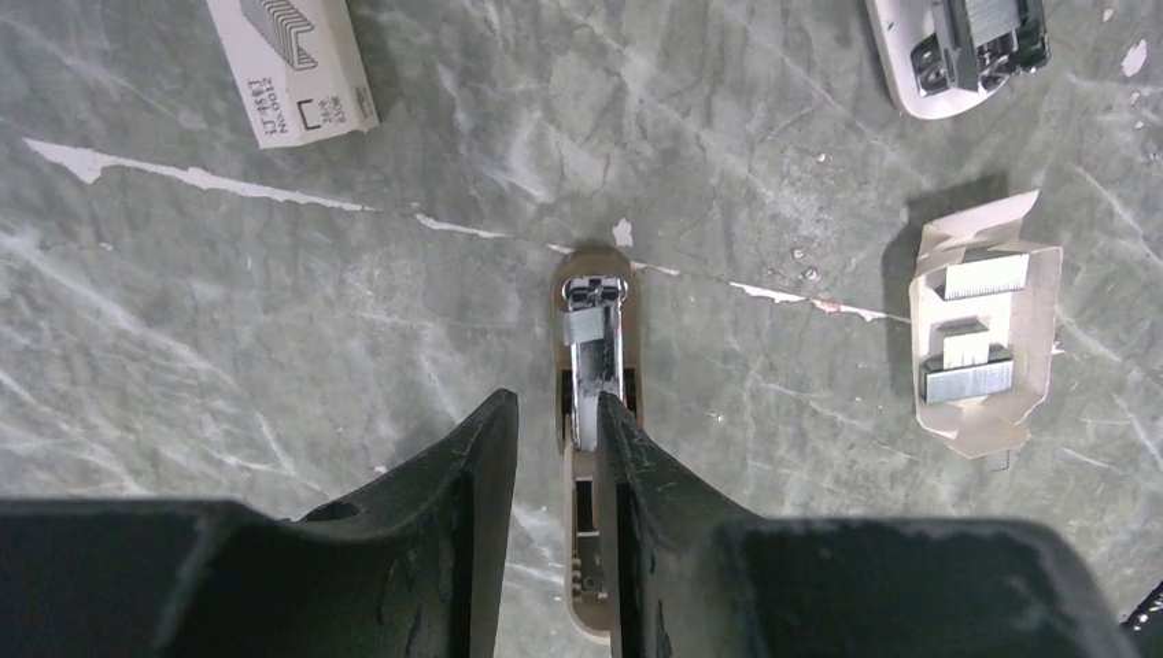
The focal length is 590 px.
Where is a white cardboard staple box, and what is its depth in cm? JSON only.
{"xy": [288, 37], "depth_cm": 13.8}
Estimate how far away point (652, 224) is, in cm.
17.9
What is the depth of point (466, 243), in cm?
18.3
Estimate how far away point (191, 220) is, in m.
0.181
